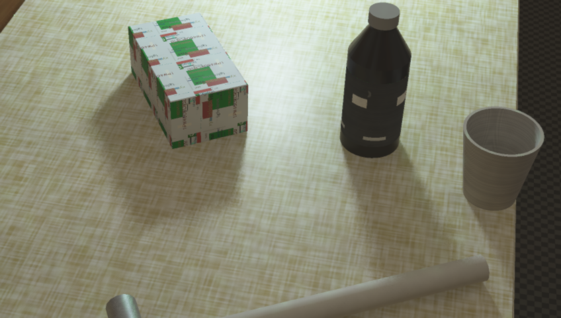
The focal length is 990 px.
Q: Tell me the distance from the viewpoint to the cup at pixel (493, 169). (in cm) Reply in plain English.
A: The cup at pixel (493, 169) lies at roughly 93.5 cm from the camera.
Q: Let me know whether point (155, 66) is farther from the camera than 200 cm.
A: no
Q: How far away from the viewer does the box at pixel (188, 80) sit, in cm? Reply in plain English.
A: Looking through the camera, the box at pixel (188, 80) is about 102.1 cm away.
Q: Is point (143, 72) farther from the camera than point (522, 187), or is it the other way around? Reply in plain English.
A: Of point (143, 72) and point (522, 187), the one farther from the camera is point (522, 187).
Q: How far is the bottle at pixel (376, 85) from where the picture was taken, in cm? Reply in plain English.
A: The camera sees the bottle at pixel (376, 85) at a depth of 97.3 cm.
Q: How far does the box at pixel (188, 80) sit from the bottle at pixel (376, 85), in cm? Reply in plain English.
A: The distance of the bottle at pixel (376, 85) from the box at pixel (188, 80) is about 19.6 cm.
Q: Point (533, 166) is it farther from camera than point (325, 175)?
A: yes
